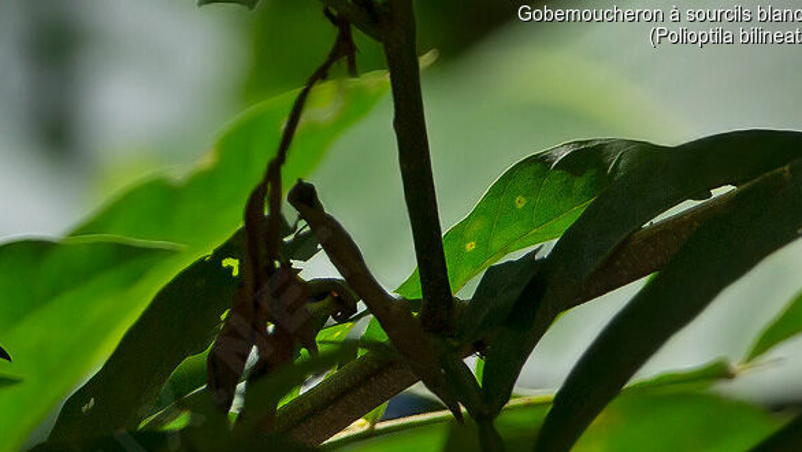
Can you tell how far the leaf with holes located at 533,206 is from the camera, in cm? Digits only.
=> 34.0
Can you tell how far pixel 382,251 is from the camera, in cm? Digits only.
=> 45.6
Can you tell how far pixel 463,244 is from the camera, in cm? Digits only.
=> 34.5
